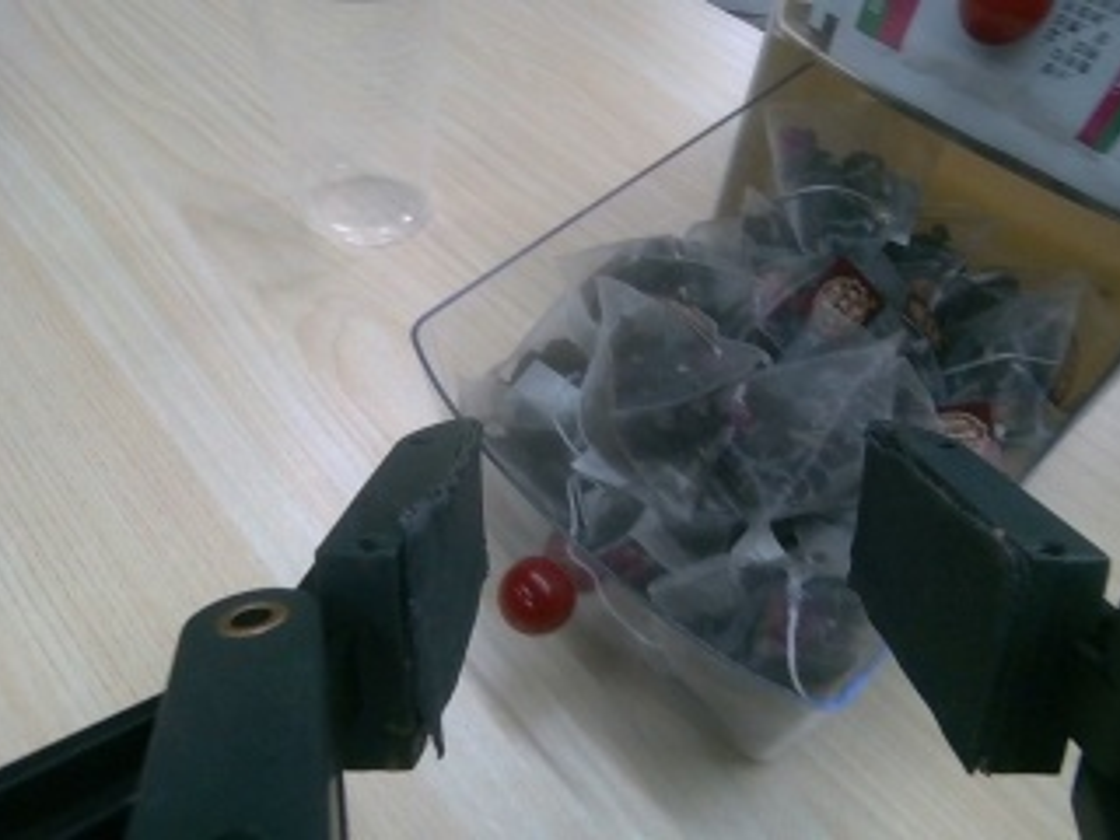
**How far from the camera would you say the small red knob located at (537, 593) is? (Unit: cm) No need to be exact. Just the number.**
16

